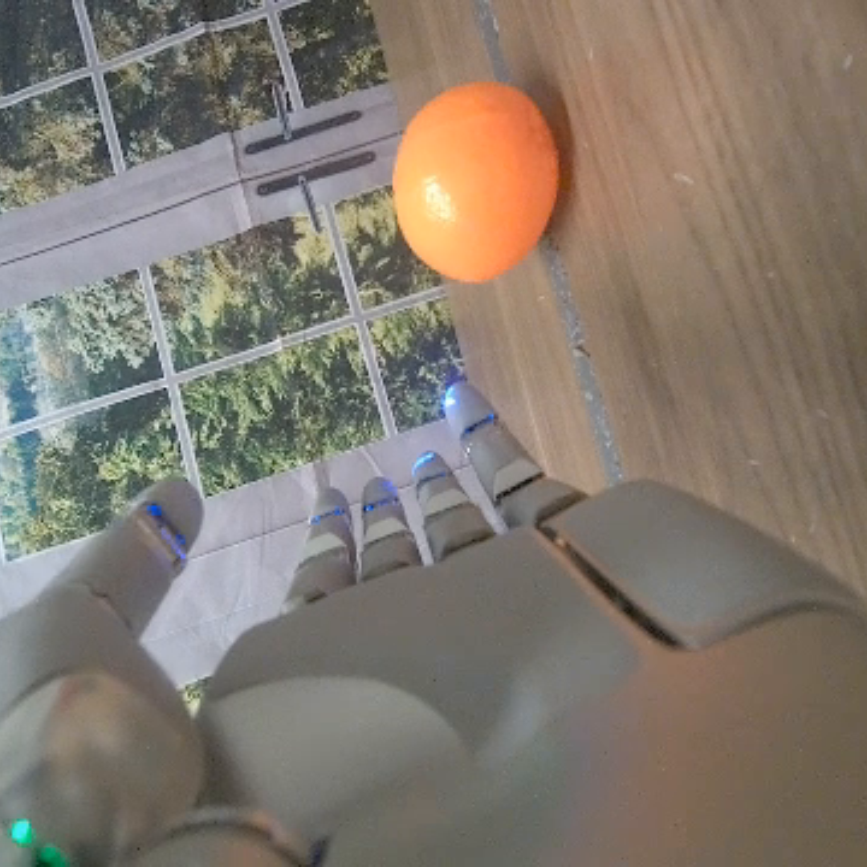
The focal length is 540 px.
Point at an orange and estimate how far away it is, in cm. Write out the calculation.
Position in the image: (478, 179)
Endpoints: (393, 183), (559, 183)
Size in the image = 559 − 393 = 166 px
True size ≈ 7.0 cm
Distance from the camera = focal length × true size / size in the image = 540 × 7.0 / 166 = 22.8 cm
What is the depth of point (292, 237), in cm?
54.6
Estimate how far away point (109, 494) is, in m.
0.519
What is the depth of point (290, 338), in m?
0.536
